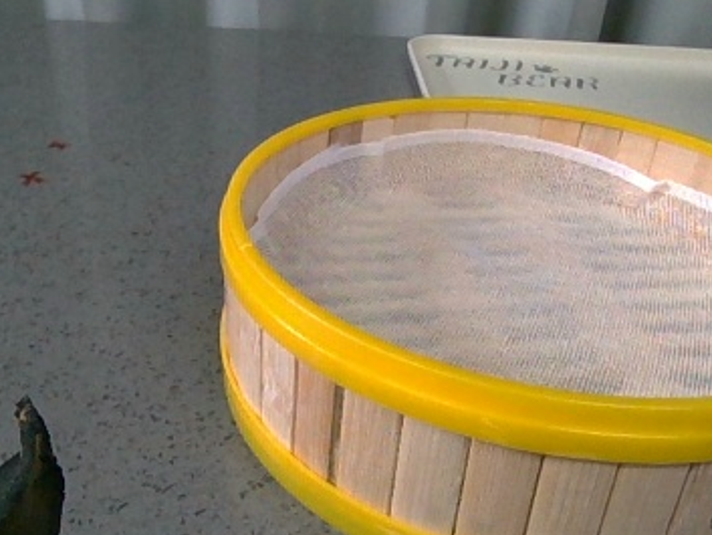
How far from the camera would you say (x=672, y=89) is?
2.126ft

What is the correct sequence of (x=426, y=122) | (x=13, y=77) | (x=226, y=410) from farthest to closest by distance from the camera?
(x=13, y=77)
(x=426, y=122)
(x=226, y=410)

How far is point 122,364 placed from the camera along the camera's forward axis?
28.6 centimetres

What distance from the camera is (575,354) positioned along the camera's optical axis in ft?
0.873

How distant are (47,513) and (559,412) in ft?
0.407

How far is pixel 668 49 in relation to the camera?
702 millimetres

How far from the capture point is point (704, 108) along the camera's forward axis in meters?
0.610

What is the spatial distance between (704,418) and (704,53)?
0.599 metres

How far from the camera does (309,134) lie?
325 mm

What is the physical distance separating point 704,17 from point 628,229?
1.540ft

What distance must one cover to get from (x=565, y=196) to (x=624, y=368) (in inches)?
4.75

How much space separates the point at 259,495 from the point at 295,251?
4.01 inches

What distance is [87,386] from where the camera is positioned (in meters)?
0.275

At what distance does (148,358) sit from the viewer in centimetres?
29.1

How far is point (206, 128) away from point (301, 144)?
7.86 inches

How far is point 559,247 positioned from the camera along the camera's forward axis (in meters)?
0.329

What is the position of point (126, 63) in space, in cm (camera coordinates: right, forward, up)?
(-17.9, 62.3, 15.8)

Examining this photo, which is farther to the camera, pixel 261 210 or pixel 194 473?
pixel 261 210

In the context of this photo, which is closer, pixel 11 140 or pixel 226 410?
pixel 226 410

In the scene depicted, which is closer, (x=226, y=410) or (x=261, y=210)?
(x=226, y=410)

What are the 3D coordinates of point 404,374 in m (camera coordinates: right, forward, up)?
(0.011, 0.192, -0.026)

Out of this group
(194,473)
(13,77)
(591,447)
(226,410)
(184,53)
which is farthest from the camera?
(184,53)

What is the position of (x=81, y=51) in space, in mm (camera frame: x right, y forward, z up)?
(-221, 643, 173)
